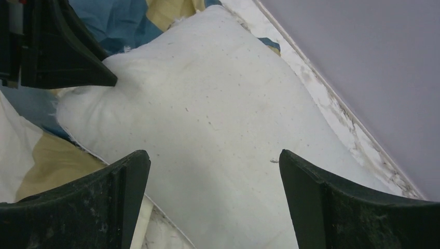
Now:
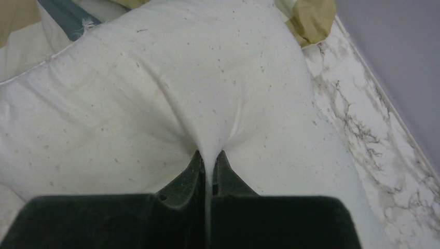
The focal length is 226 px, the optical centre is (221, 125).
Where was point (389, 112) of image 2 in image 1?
[354, 124]
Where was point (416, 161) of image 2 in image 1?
[383, 162]
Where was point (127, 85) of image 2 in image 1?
hidden
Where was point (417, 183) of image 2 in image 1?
[386, 182]
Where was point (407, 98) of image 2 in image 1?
[366, 110]
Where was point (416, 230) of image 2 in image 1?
hidden
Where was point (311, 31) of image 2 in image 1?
hidden
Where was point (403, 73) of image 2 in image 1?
[359, 90]
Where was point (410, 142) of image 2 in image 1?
[375, 147]
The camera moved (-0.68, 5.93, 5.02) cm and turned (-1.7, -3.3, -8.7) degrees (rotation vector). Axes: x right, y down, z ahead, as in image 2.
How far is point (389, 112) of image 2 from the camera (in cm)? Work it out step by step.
Match in image 1: (354, 124)
Lens distortion: small
Without the rotation = (354, 124) rotated by (1.7, 3.3, 8.7) degrees = (371, 139)
Disparity in y = 139 - 112 = 27 px
Pixels from centre = 139 - 125 = 14 px
Depth = (focal length × move down - pixels from centre × move ahead) / disparity = (226 × 5.93 - 14 × 5.02) / 27 = (1340.18 - 70.28) / 27 = 1269.9 / 27 = 47.0 cm
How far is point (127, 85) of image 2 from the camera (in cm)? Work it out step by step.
Match in image 1: hidden, so can't triangulate
Depth by eye ≈ 13.8 cm
